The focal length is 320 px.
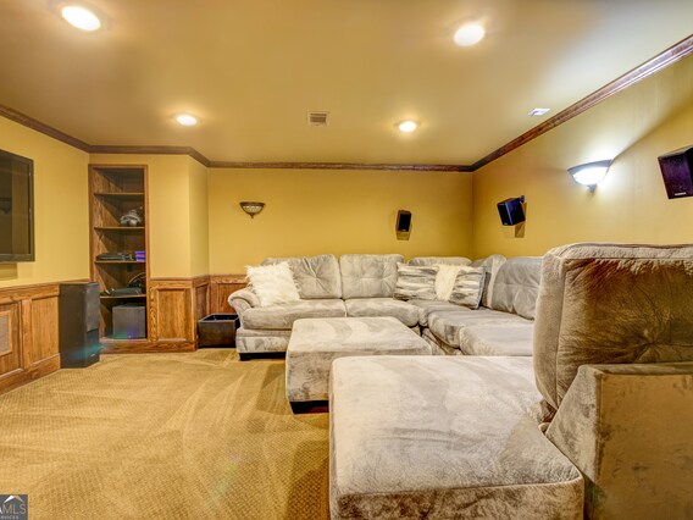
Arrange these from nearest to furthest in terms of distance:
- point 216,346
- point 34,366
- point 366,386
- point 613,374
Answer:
1. point 613,374
2. point 366,386
3. point 34,366
4. point 216,346

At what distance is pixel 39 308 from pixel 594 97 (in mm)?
4872

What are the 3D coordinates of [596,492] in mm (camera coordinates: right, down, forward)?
(611, 571, 795)

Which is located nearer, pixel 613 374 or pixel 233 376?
pixel 613 374

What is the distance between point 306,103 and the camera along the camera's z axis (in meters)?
2.54

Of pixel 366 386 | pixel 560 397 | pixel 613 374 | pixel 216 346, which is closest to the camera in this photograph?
pixel 613 374

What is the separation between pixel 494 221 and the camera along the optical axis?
4015 millimetres

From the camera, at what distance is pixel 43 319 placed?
284 centimetres

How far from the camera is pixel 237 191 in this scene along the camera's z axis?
4.29 meters

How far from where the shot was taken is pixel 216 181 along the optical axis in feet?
14.0

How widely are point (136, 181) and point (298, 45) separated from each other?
312 centimetres

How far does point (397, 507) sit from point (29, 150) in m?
3.85

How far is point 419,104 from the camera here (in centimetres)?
259

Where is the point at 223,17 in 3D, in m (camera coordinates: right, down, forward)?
(-0.62, -1.22, 1.60)

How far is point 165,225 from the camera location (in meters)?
3.56

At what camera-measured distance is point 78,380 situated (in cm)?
268

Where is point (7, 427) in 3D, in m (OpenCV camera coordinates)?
(-2.06, 1.02, 1.92)

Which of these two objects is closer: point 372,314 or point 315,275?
point 372,314

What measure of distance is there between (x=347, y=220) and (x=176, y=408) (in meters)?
3.03

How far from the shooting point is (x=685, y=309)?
0.85 metres

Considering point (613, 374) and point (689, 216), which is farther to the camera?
point (689, 216)

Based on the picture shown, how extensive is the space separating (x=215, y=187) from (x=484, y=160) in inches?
140

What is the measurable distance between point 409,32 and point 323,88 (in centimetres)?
78
